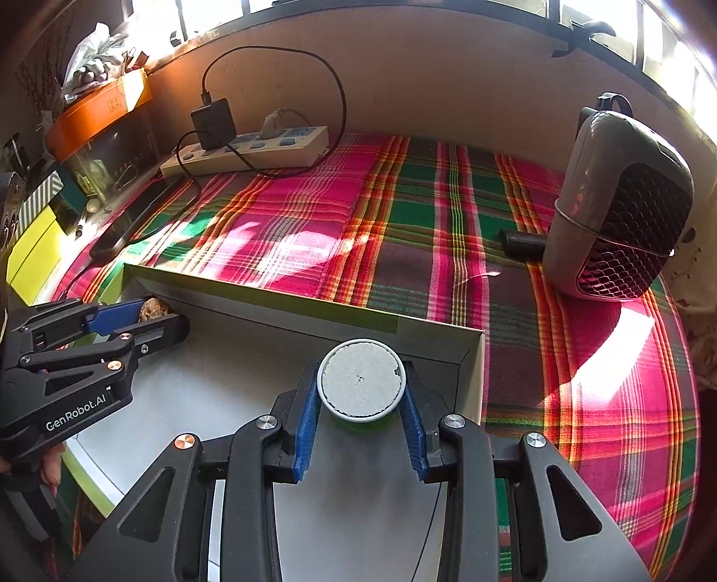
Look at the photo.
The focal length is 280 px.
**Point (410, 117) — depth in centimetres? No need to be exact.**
31 centimetres

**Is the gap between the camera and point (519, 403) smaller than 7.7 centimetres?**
nope

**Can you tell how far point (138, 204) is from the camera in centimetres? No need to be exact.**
26 centimetres

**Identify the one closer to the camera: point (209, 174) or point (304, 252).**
point (304, 252)

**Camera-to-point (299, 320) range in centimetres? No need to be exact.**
14 centimetres

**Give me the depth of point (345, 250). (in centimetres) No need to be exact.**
19 centimetres

